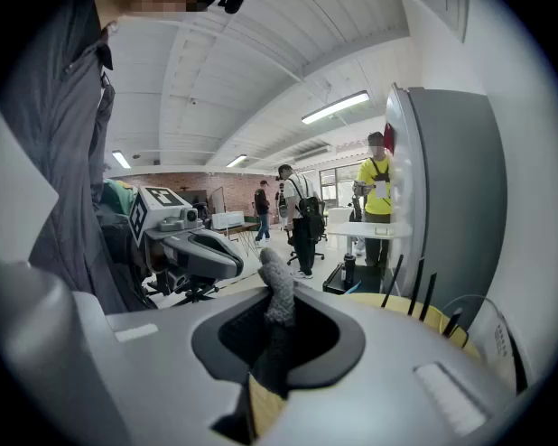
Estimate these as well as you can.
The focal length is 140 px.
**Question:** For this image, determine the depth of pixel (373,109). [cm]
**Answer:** 177.7

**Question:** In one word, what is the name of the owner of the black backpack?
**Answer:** Unknown

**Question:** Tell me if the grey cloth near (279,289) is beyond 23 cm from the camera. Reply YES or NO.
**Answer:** NO.

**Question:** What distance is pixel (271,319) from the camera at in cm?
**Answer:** 8.1

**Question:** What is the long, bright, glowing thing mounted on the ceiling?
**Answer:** A ceiling light

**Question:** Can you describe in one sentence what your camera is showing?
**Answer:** A wide-angle view of a bright indoor room with a white ceiling and a brick wall, where several people stand among equipment, with grey gripper parts in the foreground.

